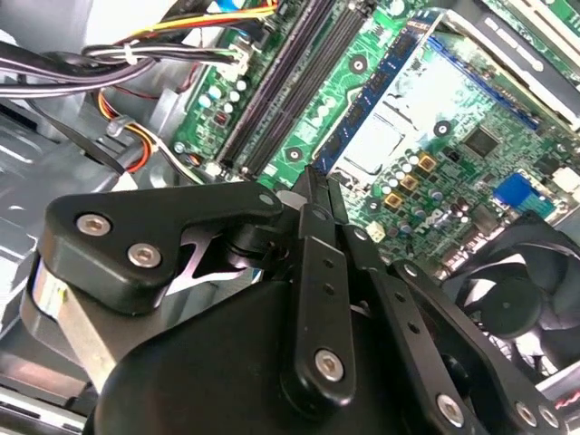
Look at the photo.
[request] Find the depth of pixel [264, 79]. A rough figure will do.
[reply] 231mm.
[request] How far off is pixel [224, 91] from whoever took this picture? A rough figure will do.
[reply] 240mm.
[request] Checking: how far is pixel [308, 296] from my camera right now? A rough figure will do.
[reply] 79mm.
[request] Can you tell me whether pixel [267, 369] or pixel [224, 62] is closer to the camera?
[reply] Pixel [267, 369].
